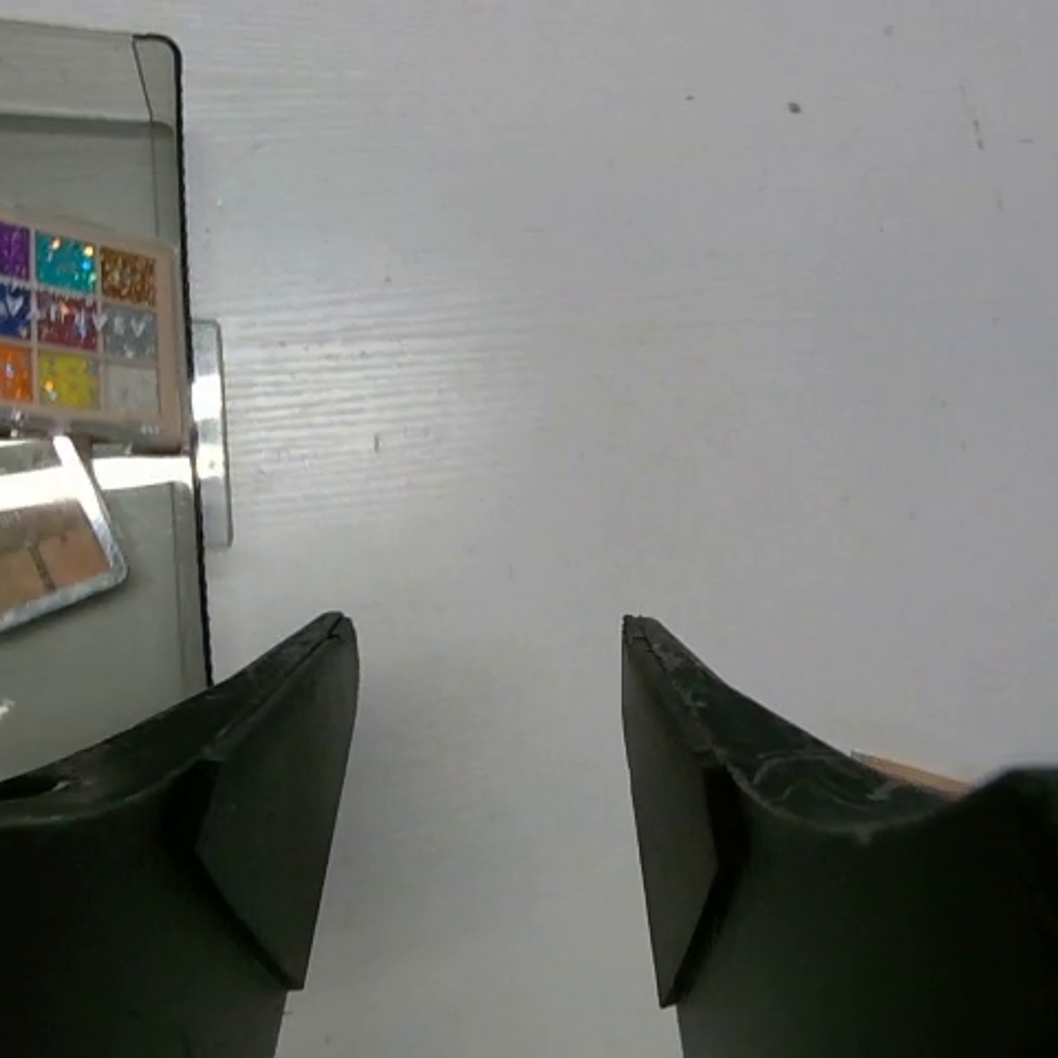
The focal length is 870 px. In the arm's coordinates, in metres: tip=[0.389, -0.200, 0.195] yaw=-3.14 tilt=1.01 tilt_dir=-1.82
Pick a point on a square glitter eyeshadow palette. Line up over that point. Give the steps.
Square glitter eyeshadow palette: pixel (60, 329)
Going straight down, the gripper lands at: (325, 617)
Offset right in the image ≈ -0.088 m
Offset up in the image ≈ 0.087 m
Image right, in the arm's axes = (cos(yaw), sin(yaw)) = (cos(-3.14), sin(-3.14)) = (-1.000, -0.002)
Image up, in the arm's axes = (-sin(yaw), cos(yaw)) = (0.002, -1.000)
Move = offset right * image right + offset up * image up = -0.088 * (-1.000, -0.002) + 0.087 * (0.002, -1.000) = (0.088, -0.087) m
Goal = tip + move = (0.389, -0.200) + (0.088, -0.087) = (0.477, -0.287) m
Length of the move = sqrt(0.088^2 + (-0.087)^2) = 0.124 m
Already lined up (within 0.02 m)? 0.124 >= 0.02, so no
